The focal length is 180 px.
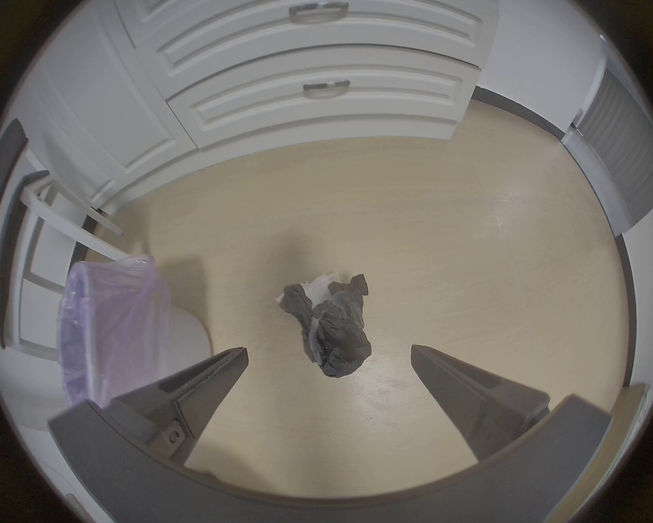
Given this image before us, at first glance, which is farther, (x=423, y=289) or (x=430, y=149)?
(x=430, y=149)

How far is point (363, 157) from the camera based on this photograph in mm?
425

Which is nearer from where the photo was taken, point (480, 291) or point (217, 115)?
point (480, 291)

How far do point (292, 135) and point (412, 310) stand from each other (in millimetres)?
536

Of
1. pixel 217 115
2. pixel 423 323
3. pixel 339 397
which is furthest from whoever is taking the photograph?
pixel 217 115

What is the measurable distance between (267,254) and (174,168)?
1.737ft

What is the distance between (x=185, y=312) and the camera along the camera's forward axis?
0.29m

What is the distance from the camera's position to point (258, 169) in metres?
0.45

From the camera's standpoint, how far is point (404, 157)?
41.8cm

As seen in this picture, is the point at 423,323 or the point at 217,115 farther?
the point at 217,115

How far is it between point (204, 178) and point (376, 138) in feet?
1.82

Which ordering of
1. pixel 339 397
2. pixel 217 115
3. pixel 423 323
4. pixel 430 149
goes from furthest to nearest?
pixel 430 149 → pixel 217 115 → pixel 423 323 → pixel 339 397

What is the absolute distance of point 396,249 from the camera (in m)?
0.33

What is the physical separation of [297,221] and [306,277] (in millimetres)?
126

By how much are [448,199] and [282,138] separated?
479 mm

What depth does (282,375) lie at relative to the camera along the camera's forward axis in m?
0.27

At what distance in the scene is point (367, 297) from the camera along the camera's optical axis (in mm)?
303

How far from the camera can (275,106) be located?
13.41 inches

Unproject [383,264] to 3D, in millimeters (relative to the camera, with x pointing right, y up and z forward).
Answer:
(107, -5, 321)

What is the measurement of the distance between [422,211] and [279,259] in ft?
1.07

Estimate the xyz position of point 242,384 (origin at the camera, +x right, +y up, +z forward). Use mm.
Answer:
(-155, -226, 265)

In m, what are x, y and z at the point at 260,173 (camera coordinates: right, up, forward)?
(-0.181, 0.245, 0.439)

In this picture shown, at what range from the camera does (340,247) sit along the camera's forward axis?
341mm
